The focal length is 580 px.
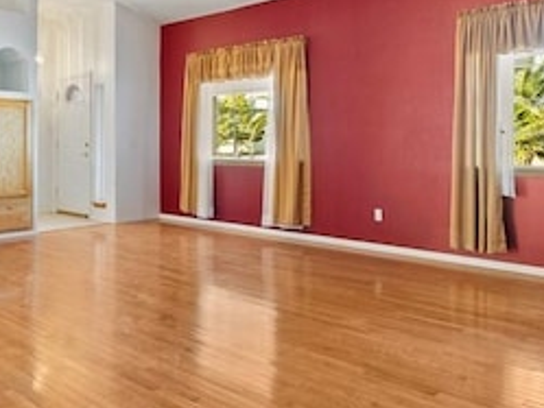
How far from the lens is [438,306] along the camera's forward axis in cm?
406

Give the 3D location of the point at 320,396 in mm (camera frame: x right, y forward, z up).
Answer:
(197, 2646, -822)

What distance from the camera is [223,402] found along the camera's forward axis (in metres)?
2.55

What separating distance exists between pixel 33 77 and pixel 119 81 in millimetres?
1237

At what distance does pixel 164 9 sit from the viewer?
7325 millimetres

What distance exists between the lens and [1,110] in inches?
242

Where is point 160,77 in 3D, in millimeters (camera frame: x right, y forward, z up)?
(-1609, 7949, 1831)

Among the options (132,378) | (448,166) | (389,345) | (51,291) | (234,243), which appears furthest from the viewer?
(234,243)

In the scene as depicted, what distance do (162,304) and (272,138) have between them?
116 inches

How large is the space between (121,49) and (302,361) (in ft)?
18.6

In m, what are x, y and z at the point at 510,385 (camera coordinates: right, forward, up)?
(1.08, 2.81, -0.81)

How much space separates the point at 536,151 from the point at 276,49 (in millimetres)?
2966

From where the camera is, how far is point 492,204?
4.87 metres

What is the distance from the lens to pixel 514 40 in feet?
15.4

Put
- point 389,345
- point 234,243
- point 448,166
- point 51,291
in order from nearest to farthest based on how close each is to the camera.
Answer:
point 389,345, point 51,291, point 448,166, point 234,243

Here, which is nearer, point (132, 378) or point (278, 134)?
point (132, 378)

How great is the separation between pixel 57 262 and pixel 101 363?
258 centimetres

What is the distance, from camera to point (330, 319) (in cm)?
375

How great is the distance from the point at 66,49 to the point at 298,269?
531 cm

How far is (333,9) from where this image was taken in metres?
5.98

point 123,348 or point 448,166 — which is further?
point 448,166

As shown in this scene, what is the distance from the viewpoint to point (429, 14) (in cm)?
524

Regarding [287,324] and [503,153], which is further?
[503,153]
